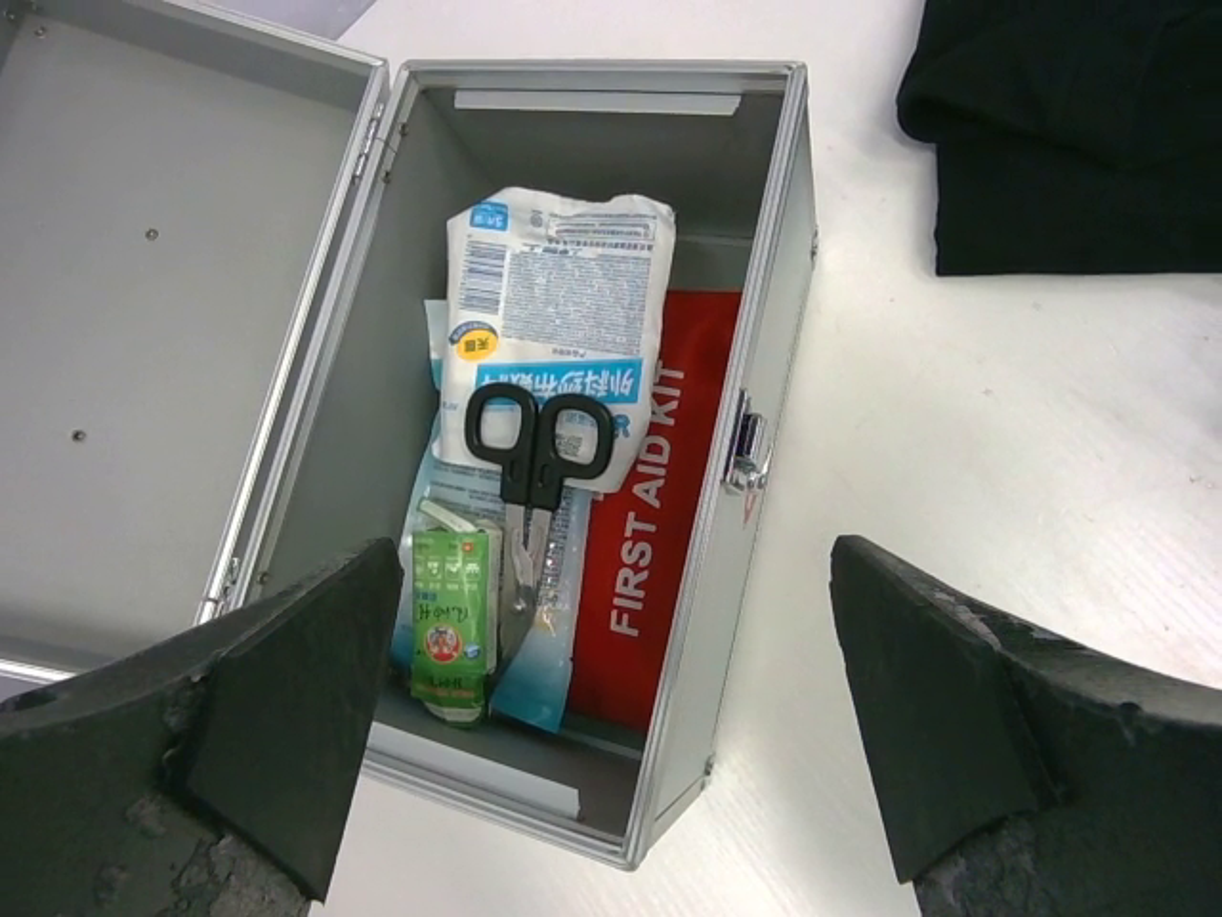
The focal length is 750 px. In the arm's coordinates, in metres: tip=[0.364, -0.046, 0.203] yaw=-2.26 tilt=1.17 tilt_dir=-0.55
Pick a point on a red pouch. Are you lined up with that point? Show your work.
Red pouch: at (642, 524)
Where the gripper would land if it went straight down: (690, 585)
Offset right in the picture ≈ -0.037 m
Offset up in the picture ≈ 0.033 m
Picture right, in the arm's axes = (cos(yaw), sin(yaw)) = (cos(-2.26), sin(-2.26)) = (-0.636, -0.772)
Picture up, in the arm's axes = (-sin(yaw), cos(yaw)) = (0.772, -0.636)
Move = offset right × picture right + offset up × picture up = -0.037 × (-0.636, -0.772) + 0.033 × (0.772, -0.636) = (0.049, 0.008) m
Target = tip + move = (0.364, -0.046) + (0.049, 0.008) = (0.413, -0.038) m
Distance to move = √(0.049² + 0.008²) = 0.050 m
Lined up (within 0.02 m)? 0.050 ≥ 0.02, so no
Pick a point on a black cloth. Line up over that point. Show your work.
Black cloth: at (1072, 113)
Where the gripper would land if it went straight down: (690, 585)
Offset right in the picture ≈ 0.145 m
Offset up in the picture ≈ 0.191 m
Picture right, in the arm's axes = (cos(yaw), sin(yaw)) = (cos(-2.26), sin(-2.26)) = (-0.636, -0.772)
Picture up, in the arm's axes = (-sin(yaw), cos(yaw)) = (0.772, -0.636)
Move = offset right × picture right + offset up × picture up = 0.145 × (-0.636, -0.772) + 0.191 × (0.772, -0.636) = (0.055, -0.233) m
Target = tip + move = (0.364, -0.046) + (0.055, -0.233) = (0.419, -0.279) m
Distance to move = √(0.055² + (-0.233)²) = 0.239 m
Lined up before the move (within 0.02 m)? 0.239 ≥ 0.02, so no
